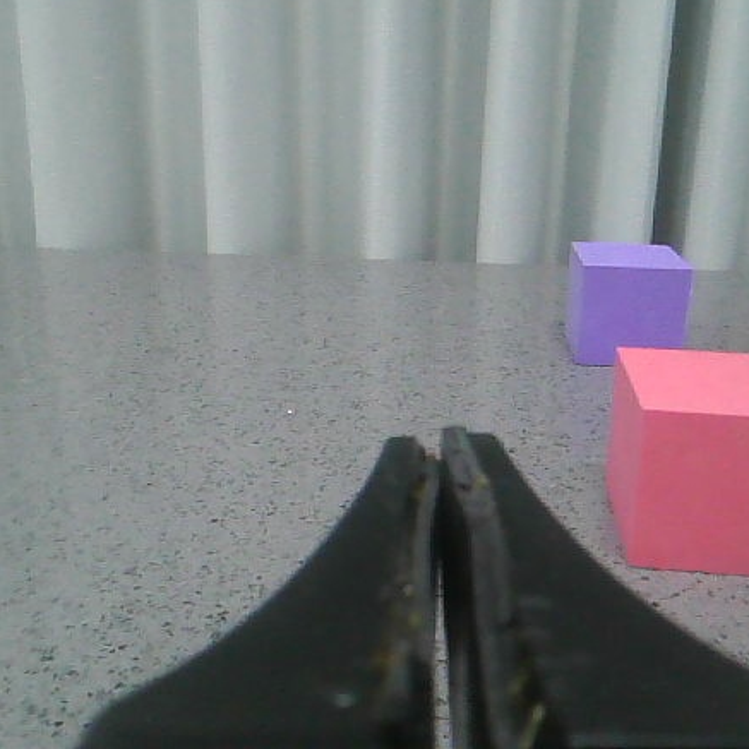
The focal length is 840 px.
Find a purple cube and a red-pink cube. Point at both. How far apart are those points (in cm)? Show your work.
Purple cube: at (628, 287), depth ≈ 47.1 cm
Red-pink cube: at (715, 453), depth ≈ 28.2 cm
Offset across the image ≈ 6.0 cm
Depth offset = 47.1 - 28.2 = 18.9 cm
Total distance = √(offset across the image² + depth offset²) = √(6.0² + 18.9²) = 19.8 cm
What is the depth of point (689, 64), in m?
0.691
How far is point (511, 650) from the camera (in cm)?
7.0
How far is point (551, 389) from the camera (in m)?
0.449
